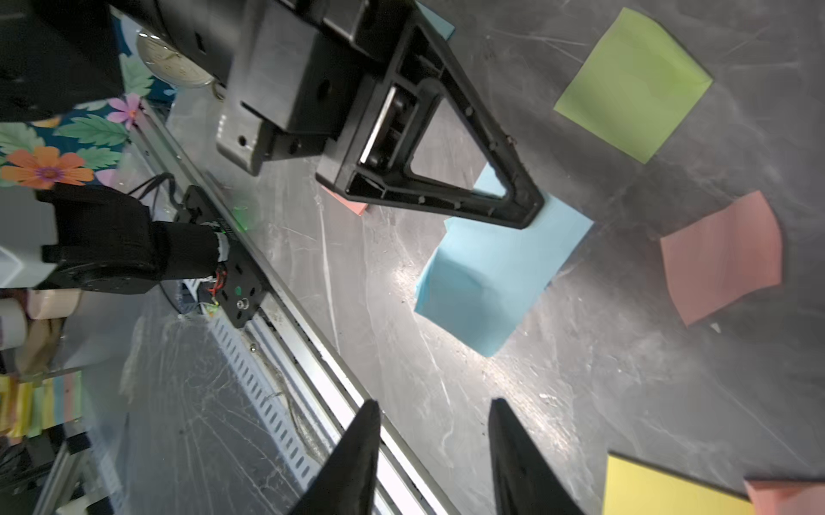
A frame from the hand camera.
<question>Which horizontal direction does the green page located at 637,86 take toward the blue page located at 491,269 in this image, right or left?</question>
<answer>left</answer>
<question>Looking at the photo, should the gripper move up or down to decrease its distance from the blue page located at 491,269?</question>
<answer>up</answer>
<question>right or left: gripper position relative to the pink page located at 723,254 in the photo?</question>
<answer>left</answer>
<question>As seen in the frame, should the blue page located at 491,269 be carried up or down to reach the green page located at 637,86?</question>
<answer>up</answer>
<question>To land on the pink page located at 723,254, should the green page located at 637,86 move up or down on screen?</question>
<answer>down</answer>
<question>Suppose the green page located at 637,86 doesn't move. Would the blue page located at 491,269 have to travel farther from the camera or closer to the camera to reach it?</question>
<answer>farther</answer>
